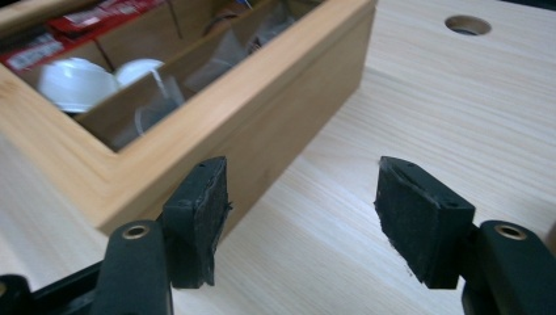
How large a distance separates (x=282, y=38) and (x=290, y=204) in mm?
108

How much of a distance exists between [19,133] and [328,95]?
0.185 metres

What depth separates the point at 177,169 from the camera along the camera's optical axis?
0.118 m

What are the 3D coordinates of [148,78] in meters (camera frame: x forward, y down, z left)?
(0.175, -0.049, 0.079)

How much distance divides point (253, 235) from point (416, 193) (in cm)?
12.7

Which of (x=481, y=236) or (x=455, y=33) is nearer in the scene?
(x=481, y=236)

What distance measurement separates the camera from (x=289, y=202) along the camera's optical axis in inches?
7.85

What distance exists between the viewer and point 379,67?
0.291 meters

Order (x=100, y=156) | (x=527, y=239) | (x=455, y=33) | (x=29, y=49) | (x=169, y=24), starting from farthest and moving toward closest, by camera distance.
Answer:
(x=455, y=33) > (x=169, y=24) > (x=29, y=49) > (x=100, y=156) > (x=527, y=239)

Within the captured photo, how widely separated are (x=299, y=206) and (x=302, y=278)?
48 millimetres

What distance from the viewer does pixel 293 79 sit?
16.3cm

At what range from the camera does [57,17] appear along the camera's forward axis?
221mm

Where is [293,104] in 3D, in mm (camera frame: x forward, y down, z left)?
(177, -33, -10)

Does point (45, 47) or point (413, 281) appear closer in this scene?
point (413, 281)

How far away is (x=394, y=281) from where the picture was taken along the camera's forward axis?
16.3 cm

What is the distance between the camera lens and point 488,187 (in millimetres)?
197

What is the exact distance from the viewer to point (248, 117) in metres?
0.144
